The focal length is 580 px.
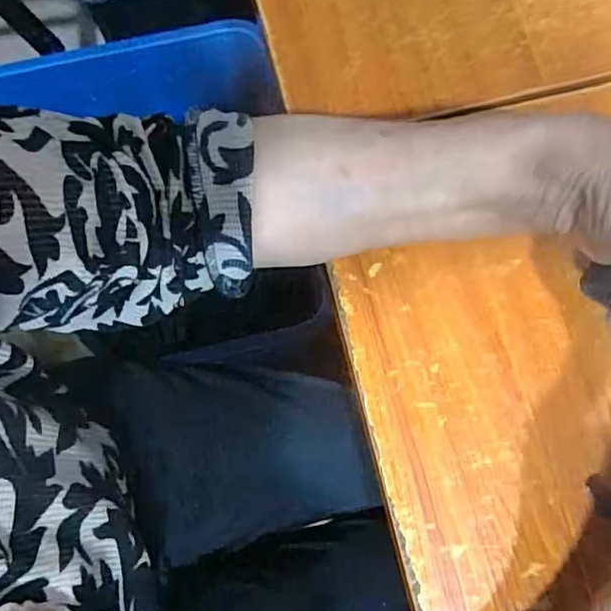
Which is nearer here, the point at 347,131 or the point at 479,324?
the point at 347,131

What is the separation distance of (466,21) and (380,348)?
0.224m

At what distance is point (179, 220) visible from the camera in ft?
0.966

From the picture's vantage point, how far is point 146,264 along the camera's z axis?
30.1 centimetres

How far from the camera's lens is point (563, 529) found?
295 mm

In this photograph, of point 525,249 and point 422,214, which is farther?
point 525,249

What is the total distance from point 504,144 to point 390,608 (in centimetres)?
28.9

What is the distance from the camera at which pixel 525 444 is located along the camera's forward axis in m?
0.307

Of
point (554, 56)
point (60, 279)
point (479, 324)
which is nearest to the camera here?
point (60, 279)

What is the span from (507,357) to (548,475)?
0.067m

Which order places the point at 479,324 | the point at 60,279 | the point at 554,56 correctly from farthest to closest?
the point at 554,56
the point at 479,324
the point at 60,279

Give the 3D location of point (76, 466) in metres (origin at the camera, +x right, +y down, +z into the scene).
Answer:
(-0.114, 0.081, 0.285)

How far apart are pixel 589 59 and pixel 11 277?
35.7cm

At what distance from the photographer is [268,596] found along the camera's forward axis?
383 millimetres

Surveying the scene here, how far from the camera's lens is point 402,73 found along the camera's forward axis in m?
0.371

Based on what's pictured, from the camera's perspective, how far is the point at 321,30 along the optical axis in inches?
14.83

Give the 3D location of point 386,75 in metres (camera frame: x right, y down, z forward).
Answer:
(0.051, -0.144, 0.370)

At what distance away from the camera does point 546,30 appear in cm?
37.7

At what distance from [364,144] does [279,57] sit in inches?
5.28

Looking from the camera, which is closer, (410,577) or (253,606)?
(410,577)

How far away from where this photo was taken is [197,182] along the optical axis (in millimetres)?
290

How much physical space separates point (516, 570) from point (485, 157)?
20.8 centimetres

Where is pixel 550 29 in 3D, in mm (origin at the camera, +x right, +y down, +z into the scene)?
(158, -176, 376)
